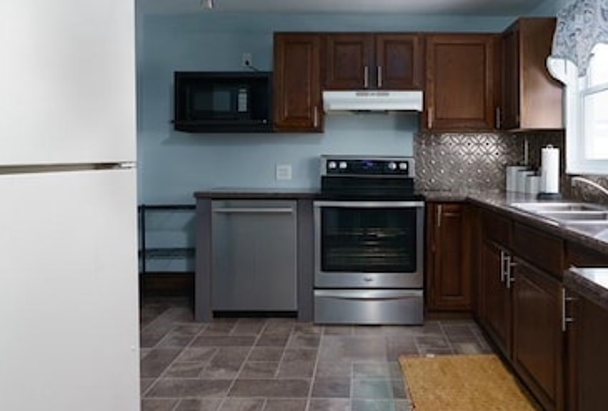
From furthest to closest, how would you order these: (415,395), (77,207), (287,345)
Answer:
1. (287,345)
2. (415,395)
3. (77,207)

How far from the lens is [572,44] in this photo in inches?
112

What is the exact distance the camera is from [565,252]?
187 cm

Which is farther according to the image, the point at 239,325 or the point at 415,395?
the point at 239,325

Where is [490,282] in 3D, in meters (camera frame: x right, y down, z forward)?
(1.20, 0.48, 3.03)

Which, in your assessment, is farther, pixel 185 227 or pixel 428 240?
pixel 185 227

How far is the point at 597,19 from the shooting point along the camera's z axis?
2520mm

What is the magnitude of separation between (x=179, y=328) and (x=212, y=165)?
145 centimetres

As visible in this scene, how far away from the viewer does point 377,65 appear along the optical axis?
3655 mm

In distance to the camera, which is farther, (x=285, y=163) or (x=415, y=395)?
(x=285, y=163)

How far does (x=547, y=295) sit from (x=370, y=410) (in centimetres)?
97

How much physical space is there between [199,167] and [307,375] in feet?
7.39

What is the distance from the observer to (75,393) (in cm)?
116

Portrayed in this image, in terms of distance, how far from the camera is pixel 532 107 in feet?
10.5

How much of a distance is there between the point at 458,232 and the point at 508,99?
106 cm

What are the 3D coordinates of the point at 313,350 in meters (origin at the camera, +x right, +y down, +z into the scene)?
(0.07, 0.91, 3.08)

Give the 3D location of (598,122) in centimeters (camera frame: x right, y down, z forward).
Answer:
(193, -55, 297)

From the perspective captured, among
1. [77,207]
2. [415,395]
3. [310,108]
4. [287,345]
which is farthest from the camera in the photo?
[310,108]

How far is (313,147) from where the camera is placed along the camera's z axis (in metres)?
4.16

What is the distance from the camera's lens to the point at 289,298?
3618 mm

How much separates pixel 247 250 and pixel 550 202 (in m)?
2.14

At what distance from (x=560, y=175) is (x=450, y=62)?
119cm

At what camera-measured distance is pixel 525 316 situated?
2353 mm
